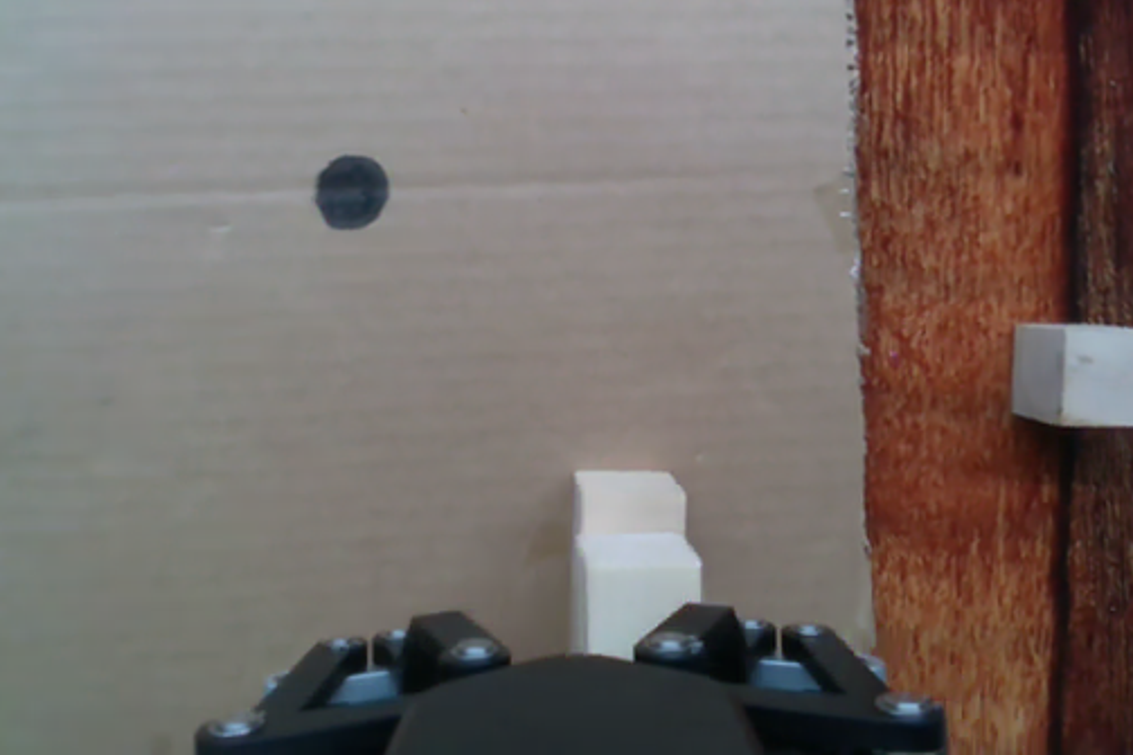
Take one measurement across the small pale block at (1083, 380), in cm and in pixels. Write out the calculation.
Real span ≈ 3.0 cm
Opposite edges: (1082, 423), (1086, 324)
Span in the image = √((1086 - 1082)² + (423 - 324)²) = 99 px
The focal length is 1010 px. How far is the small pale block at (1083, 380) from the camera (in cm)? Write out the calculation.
Depth = focal length × real span / span in the image = 1010 × 3.0 / 99 = 30.6 cm
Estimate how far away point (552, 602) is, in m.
0.318
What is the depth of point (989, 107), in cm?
32.8
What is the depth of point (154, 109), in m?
0.294
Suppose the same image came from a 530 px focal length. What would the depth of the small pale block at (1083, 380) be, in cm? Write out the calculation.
Depth = focal length × real span / span in the image = 530 × 3.0 / 99 = 16.1 cm
